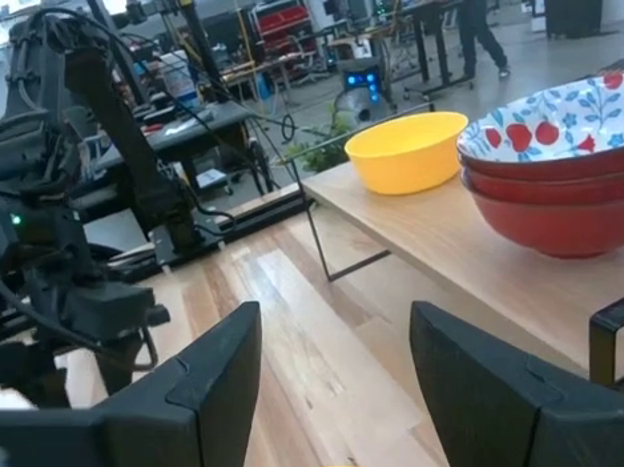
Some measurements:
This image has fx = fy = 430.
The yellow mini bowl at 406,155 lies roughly 30 cm from the fingertips.
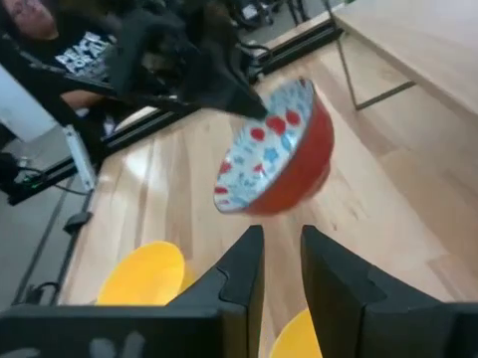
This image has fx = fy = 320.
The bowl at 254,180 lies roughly 17 cm from the fingertips.
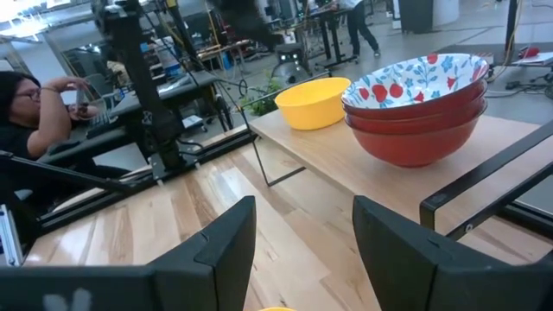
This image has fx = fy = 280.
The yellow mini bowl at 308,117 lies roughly 31 cm from the fingertips.
